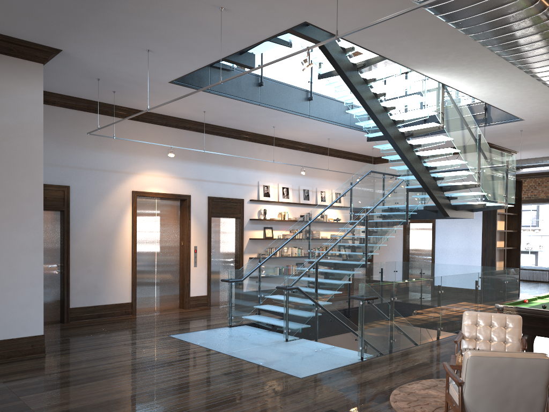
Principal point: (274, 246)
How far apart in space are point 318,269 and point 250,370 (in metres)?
2.86

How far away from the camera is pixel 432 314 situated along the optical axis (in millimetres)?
8130

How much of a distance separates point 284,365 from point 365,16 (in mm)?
4551

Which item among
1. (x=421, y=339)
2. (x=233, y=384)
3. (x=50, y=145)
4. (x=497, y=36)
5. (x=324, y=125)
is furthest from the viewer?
(x=324, y=125)

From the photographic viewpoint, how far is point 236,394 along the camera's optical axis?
5.33 meters

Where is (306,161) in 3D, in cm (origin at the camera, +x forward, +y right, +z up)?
(1383, 93, 247)

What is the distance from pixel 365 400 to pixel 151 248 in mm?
7041

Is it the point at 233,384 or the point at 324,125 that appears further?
the point at 324,125

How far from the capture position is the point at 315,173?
46.3ft

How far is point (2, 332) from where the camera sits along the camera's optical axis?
21.5 feet

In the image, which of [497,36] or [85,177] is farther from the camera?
[85,177]

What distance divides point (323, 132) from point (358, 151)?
295cm

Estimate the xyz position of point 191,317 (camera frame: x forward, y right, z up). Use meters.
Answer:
(10.18, -1.78, -1.51)

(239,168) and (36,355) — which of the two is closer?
(36,355)

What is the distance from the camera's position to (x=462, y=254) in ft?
45.4

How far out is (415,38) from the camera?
20.6ft

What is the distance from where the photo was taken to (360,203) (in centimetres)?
1177

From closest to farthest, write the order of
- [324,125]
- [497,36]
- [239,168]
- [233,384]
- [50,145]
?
[497,36]
[233,384]
[50,145]
[324,125]
[239,168]

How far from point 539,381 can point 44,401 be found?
15.6ft

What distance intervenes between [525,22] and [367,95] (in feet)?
12.8

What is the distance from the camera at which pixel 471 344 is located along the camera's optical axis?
5849 millimetres

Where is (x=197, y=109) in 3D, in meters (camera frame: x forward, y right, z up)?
(9.96, -1.62, 2.88)

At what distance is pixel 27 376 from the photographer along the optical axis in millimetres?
5891
